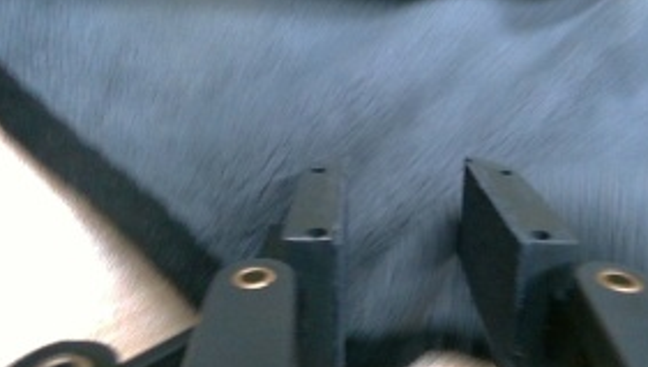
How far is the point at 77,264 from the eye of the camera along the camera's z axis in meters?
0.119

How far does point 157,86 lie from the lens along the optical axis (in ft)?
0.364

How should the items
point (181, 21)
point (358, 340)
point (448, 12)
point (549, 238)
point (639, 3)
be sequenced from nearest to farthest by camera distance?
point (549, 238)
point (358, 340)
point (181, 21)
point (448, 12)
point (639, 3)

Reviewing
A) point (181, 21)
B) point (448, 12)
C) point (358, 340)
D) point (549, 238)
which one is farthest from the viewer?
point (448, 12)

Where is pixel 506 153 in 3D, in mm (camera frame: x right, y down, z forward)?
(49, -8, 130)

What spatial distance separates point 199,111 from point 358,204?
4.0cm

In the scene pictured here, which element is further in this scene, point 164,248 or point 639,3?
point 639,3

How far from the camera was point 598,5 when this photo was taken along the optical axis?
0.546 feet

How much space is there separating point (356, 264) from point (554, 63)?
0.100 metres

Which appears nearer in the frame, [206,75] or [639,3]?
[206,75]

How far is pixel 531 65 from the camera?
0.489 feet

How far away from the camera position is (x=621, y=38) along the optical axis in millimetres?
162

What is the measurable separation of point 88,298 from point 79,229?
0.052ft

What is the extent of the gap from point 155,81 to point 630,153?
0.129 meters

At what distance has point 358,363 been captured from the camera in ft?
0.327

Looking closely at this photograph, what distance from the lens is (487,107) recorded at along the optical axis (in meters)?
0.135

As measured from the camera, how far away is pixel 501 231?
7.7cm

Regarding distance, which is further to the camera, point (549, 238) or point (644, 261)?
point (644, 261)

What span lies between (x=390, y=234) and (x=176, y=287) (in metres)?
0.044

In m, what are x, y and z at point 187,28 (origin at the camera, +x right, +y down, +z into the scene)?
(-0.033, -0.037, 0.122)

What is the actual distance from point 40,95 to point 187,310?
2.07 inches

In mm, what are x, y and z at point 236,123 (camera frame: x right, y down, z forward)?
(-19, -13, 111)

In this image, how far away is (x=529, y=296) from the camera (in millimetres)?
72
